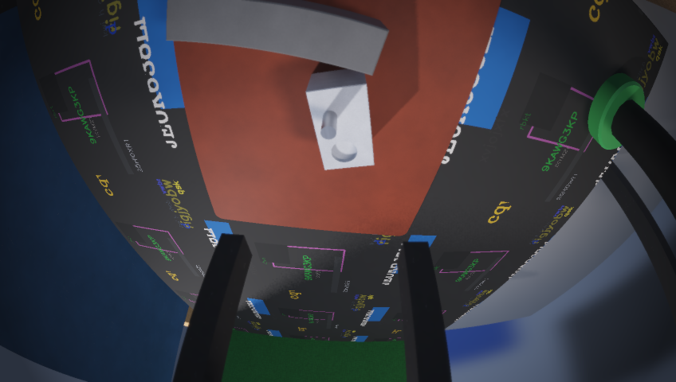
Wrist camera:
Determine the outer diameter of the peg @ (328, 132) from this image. 0.01 meters.
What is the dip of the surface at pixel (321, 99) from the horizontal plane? 0°.
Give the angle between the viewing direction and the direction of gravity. 45°.
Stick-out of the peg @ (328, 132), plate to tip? 0.02 meters.
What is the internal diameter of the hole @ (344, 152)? 0.02 meters.
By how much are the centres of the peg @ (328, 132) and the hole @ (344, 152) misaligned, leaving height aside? 0.03 meters.
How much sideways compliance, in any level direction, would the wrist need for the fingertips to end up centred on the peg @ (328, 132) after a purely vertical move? 0.02 meters.
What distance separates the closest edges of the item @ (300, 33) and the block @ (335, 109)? 0.01 meters.
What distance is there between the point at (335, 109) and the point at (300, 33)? 0.06 meters.
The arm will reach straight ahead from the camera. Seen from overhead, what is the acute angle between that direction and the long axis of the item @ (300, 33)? 76°.
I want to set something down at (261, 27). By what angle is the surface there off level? 0°.
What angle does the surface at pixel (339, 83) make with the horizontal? 89°.
